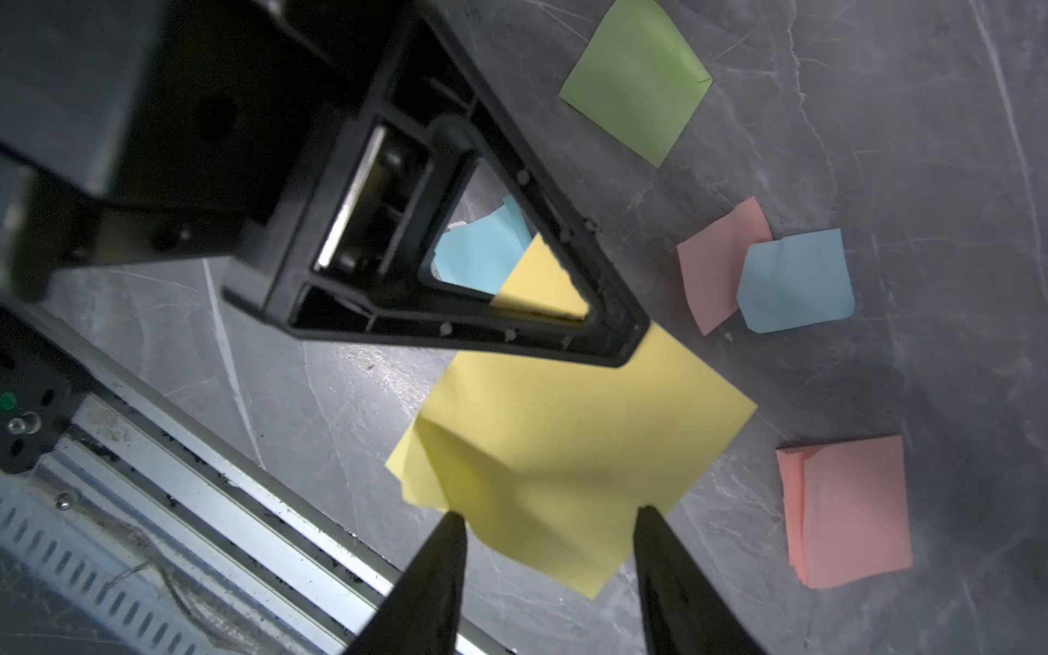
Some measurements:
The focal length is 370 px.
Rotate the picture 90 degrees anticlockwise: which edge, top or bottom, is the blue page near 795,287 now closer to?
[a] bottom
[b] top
b
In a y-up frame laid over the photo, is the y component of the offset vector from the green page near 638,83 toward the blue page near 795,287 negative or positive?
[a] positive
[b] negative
b
